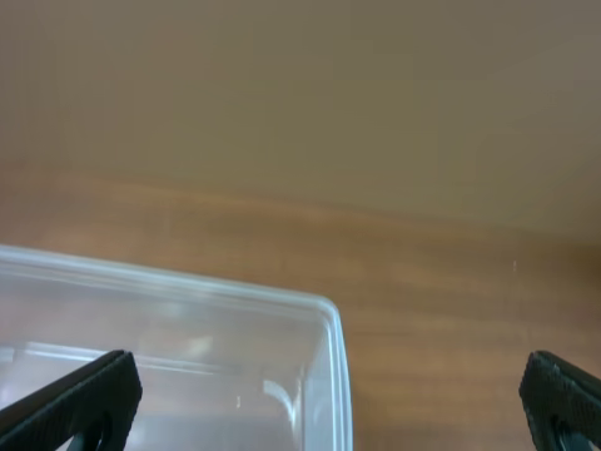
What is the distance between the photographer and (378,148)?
0.632 meters

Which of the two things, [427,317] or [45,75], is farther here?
[45,75]

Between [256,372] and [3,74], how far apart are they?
50.7 cm

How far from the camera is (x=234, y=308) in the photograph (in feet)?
1.115

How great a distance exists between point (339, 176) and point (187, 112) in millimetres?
247

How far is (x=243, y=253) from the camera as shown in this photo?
53.2cm

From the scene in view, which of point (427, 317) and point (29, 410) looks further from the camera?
point (427, 317)

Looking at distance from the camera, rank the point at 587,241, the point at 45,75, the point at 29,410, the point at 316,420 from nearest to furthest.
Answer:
the point at 29,410 < the point at 316,420 < the point at 45,75 < the point at 587,241

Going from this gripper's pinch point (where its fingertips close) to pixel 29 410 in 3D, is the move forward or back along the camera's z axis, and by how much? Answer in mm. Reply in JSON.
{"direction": "back", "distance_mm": 26}

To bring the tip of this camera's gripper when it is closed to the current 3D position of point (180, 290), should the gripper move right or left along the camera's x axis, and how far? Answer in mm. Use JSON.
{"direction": "left", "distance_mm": 102}

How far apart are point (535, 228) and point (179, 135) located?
64.5cm

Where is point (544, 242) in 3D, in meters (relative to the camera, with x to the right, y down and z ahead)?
(0.447, 0.031, 0.709)

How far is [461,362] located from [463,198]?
340mm

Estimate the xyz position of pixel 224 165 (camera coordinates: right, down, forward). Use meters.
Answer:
(-0.115, -0.092, 0.639)

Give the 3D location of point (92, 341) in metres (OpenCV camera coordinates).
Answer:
(-0.189, 0.106, 0.385)

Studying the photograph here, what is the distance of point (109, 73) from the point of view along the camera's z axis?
0.558 metres

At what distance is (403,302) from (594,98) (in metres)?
0.451

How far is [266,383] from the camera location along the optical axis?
0.375 m

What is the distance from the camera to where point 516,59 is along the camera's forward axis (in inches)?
22.06

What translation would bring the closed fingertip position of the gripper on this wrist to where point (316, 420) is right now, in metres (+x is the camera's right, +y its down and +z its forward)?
(0.006, 0.131, 0.247)

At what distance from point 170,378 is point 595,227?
78.8 cm

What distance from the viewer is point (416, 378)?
1.334 feet

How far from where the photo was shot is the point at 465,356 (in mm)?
445

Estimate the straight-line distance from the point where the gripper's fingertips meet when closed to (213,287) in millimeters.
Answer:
251

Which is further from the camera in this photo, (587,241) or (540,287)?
(587,241)

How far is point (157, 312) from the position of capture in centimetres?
35.2

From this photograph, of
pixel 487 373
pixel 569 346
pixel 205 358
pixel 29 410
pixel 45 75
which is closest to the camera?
pixel 29 410
